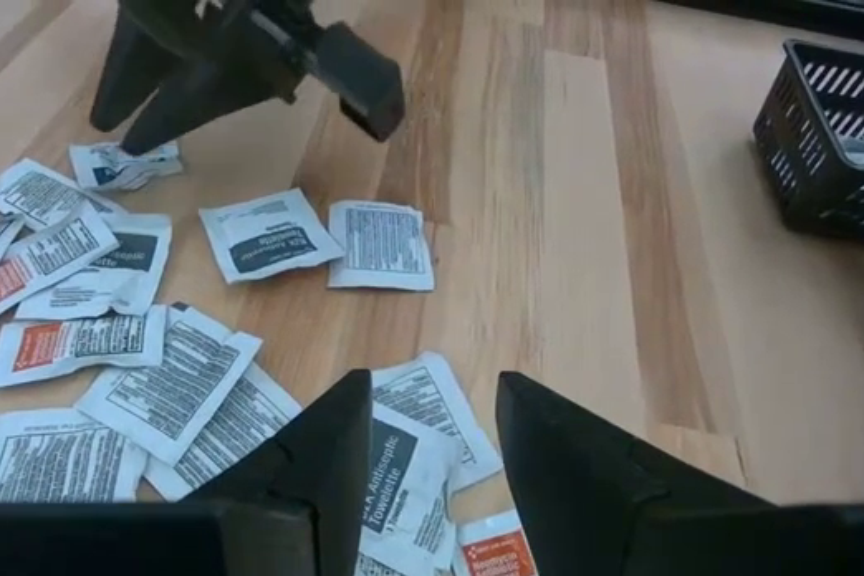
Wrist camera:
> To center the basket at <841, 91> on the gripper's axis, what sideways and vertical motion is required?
You point straight at the basket at <841, 91> after moving 26.4 cm to the right and 6.1 cm up.
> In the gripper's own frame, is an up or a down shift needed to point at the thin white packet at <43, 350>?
In the end effector's frame, pointing straight at the thin white packet at <43, 350> requires the gripper to move down.
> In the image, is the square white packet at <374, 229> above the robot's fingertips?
Yes.
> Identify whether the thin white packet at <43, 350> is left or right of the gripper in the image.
Relative to the gripper, the thin white packet at <43, 350> is on the left.
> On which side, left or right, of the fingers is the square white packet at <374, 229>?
To line up with the square white packet at <374, 229>, the gripper must shift left.
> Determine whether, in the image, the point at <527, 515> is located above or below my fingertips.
The point at <527, 515> appears below the fingertips in the image.
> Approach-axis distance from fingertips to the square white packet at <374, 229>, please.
Depth-wise, along the approach, the square white packet at <374, 229> lies in front of the fingers by 16.1 cm.
